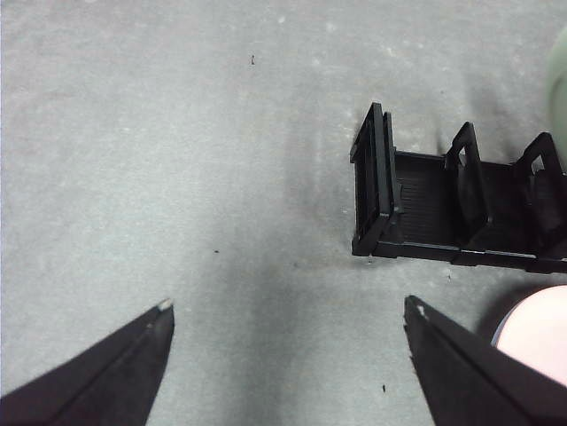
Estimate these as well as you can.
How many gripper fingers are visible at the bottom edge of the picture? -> There are two gripper fingers visible at the bottom edge.
Can you tell how far pixel <297, 40> is from the camera, in m? -> 0.513
Q: distance between pixel <333, 288> and the pink plate near <535, 332>, in m? -> 0.182
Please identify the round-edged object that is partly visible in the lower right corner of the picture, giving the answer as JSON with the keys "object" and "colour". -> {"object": "plate", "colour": "pale pink"}
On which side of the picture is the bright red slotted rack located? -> The right side, but the rack is black.
I want to know how far pixel <29, 145> is from the camera. Answer in m. -> 0.392
Nearer to camera: pixel <253, 153>, or pixel <344, 358>? -> pixel <344, 358>
